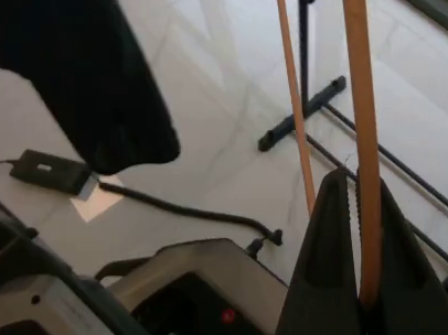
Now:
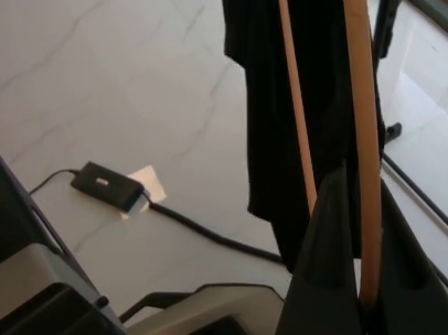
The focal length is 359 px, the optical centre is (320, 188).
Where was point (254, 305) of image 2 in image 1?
[215, 261]
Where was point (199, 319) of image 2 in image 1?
[162, 281]
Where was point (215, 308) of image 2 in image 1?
[177, 269]
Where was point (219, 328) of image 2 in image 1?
[183, 288]
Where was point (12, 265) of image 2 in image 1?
out of view
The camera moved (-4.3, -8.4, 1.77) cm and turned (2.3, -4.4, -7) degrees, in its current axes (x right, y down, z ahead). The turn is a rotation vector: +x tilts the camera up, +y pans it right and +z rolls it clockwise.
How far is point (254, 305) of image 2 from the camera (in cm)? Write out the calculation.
In image 1: (215, 261)
Lens distortion: small
Without the rotation = (215, 261) rotated by (-2.3, 4.4, 7) degrees = (235, 263)
Disparity in y = 263 − 305 = -42 px
Pixels from centre = 263 − 188 = 75 px
Depth = (focal length × move down − pixels from centre × move ahead) ÷ disparity = (359 × (-8.4) − 75 × 1.77) ÷ (-42) = (-3015.6 − 132.75) ÷ (-42) = -3148.35 ÷ (-42) = 75.0 cm
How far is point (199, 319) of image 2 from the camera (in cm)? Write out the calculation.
In image 1: (162, 281)
Lens distortion: small
Without the rotation = (162, 281) rotated by (-2.3, 4.4, 7) degrees = (182, 275)
Disparity in y = 275 − 319 = -44 px
Pixels from centre = 275 − 188 = 87 px
Depth = (focal length × move down − pixels from centre × move ahead) ÷ disparity = (359 × (-8.4) − 87 × 1.77) ÷ (-44) = (-3015.6 − 153.99) ÷ (-44) = -3169.59 ÷ (-44) = 72.0 cm
